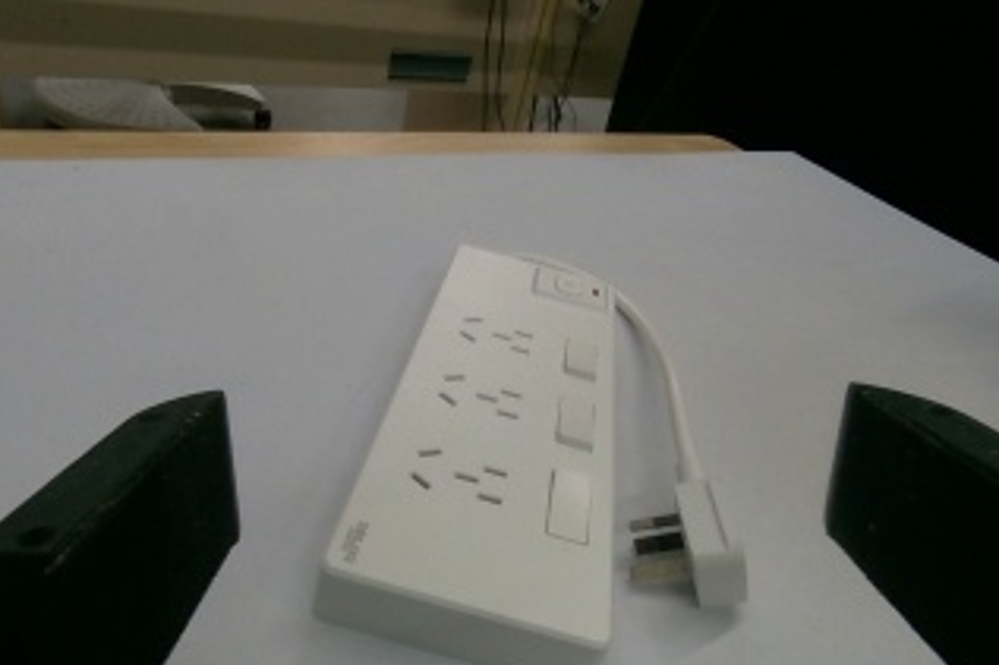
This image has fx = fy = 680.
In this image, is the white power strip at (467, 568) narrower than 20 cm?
yes
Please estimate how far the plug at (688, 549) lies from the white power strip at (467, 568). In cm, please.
7.5
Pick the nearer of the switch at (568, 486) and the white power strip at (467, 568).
white power strip
